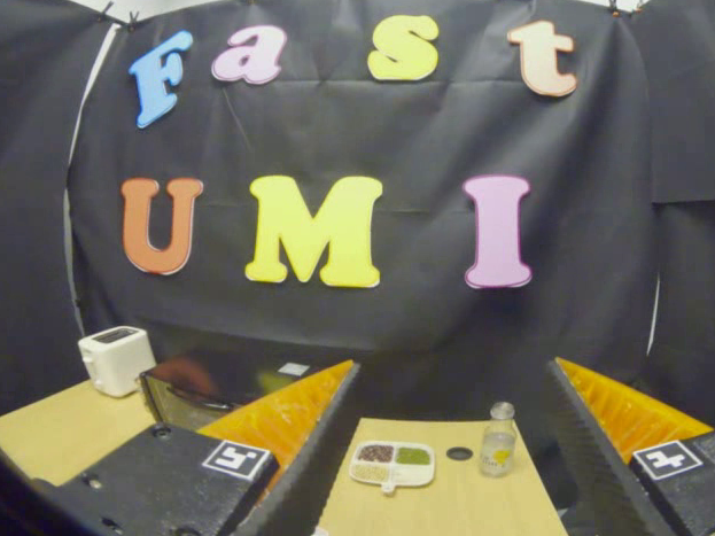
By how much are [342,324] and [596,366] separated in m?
0.672

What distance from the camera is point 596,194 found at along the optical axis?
774mm

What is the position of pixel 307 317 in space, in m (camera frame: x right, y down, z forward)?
(-0.135, 0.146, 0.950)

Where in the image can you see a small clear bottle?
[499, 441]

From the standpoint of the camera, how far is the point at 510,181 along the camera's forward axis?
80.3 cm

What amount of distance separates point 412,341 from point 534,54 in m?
0.941

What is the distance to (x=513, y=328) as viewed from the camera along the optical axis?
84.0 cm

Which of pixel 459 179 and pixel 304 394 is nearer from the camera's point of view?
pixel 304 394

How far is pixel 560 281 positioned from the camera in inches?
31.85

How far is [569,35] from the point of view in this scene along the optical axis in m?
0.727

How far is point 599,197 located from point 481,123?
380 mm

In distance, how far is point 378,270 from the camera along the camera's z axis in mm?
908

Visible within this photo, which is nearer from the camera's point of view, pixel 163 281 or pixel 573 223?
pixel 573 223

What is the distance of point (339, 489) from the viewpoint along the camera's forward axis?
0.569m

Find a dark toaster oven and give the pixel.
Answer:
(202, 387)

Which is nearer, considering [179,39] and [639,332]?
[639,332]

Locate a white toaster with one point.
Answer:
[115,359]

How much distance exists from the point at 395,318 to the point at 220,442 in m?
0.825

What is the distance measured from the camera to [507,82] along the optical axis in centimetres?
78.9

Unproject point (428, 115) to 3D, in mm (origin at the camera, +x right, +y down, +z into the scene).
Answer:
(166, -443, 853)
